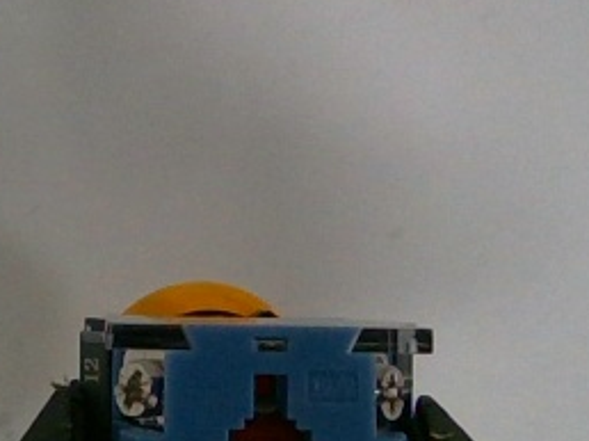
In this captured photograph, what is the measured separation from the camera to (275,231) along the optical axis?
20.8cm

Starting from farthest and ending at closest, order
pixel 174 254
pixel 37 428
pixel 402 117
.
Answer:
pixel 402 117, pixel 174 254, pixel 37 428

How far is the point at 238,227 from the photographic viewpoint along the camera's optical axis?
20.6 cm

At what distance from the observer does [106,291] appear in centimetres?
19.6

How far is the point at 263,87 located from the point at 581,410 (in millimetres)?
102

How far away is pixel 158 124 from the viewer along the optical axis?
0.207 meters

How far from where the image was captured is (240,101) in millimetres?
213

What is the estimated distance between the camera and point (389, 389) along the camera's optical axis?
93 millimetres

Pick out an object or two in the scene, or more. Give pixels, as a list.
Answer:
- yellow button (202, 300)

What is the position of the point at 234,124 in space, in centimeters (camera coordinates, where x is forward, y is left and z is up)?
(21.1, 1.4, 2.2)

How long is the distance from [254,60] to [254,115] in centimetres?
1.4

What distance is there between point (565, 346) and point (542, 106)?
0.057m

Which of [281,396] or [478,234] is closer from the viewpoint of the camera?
[281,396]

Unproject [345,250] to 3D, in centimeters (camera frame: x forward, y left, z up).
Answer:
(21.1, -1.1, -0.7)

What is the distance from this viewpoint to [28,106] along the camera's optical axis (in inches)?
7.90

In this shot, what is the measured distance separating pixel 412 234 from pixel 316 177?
1.00 inches

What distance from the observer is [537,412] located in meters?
0.214

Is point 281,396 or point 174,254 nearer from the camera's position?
point 281,396
